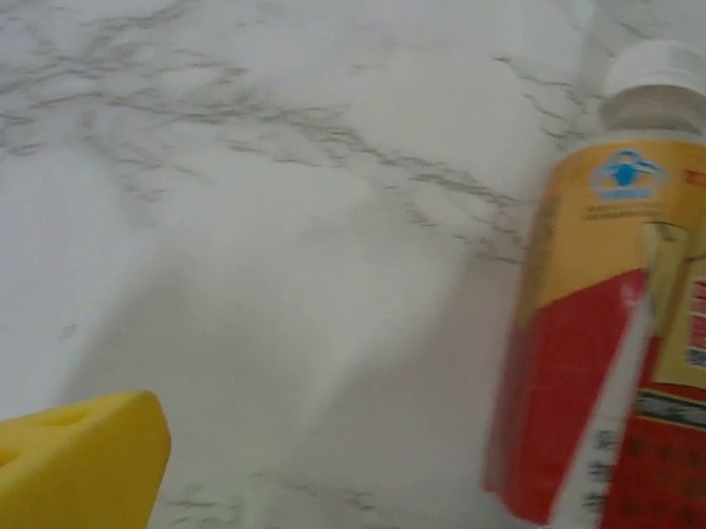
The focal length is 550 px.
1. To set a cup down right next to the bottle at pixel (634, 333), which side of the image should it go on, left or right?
right
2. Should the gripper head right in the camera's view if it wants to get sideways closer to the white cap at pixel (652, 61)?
yes
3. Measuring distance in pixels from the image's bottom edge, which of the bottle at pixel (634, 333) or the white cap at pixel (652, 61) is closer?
the bottle
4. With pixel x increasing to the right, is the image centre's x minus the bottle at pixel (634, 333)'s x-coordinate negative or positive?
negative
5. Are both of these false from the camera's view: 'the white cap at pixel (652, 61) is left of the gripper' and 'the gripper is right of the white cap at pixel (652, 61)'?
yes
